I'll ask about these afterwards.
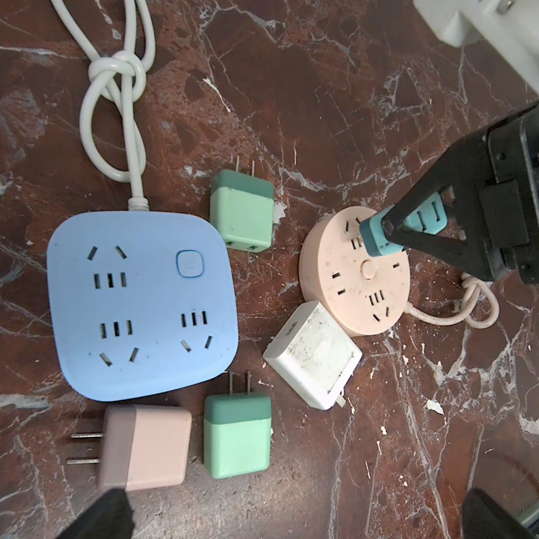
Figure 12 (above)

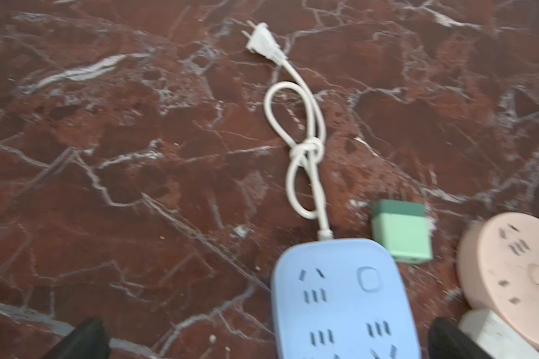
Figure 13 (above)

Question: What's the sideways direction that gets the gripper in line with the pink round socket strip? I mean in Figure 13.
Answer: Right

